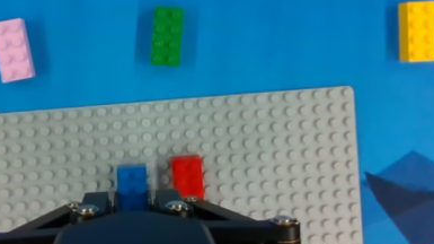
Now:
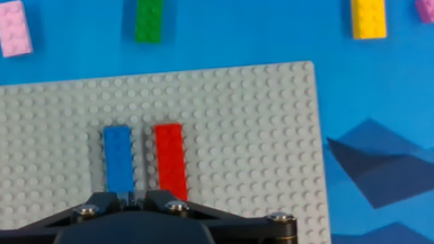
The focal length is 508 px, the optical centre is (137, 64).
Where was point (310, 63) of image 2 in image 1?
[350, 89]
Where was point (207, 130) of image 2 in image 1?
[231, 164]
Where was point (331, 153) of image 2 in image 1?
[370, 189]
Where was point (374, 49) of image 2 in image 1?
[423, 73]
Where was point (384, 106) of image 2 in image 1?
[432, 138]
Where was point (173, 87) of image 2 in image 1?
[192, 115]
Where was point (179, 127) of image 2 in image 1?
[199, 160]
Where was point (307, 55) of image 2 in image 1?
[345, 80]
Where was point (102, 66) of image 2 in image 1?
[112, 91]
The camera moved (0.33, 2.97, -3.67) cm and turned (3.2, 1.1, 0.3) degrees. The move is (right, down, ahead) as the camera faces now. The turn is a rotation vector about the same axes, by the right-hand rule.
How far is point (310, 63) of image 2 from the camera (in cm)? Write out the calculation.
Match in image 1: (350, 89)
Lens distortion: small
Without the rotation = (350, 89) rotated by (-3.2, -1.1, -0.3) degrees = (340, 116)
Parallax in y = 116 − 63 = 53 px
Pixels from centre = 116 − 64 = 52 px
Depth = (focal length × move down − pixels from centre × move ahead) ÷ parallax = (508 × 2.97 − 52 × (-3.67)) ÷ 53 = (1508.76 − (-190.84)) ÷ 53 = 1699.6 ÷ 53 = 32.1 cm
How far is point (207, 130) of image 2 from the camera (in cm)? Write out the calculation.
Match in image 1: (231, 164)
Lens distortion: small
Without the rotation = (231, 164) rotated by (-3.2, -1.1, -0.3) degrees = (223, 193)
Parallax in y = 193 − 130 = 63 px
Pixels from centre = 193 − 64 = 129 px
Depth = (focal length × move down − pixels from centre × move ahead) ÷ parallax = (508 × 2.97 − 129 × (-3.67)) ÷ 63 = (1508.76 − (-473.43)) ÷ 63 = 1982.19 ÷ 63 = 31.5 cm
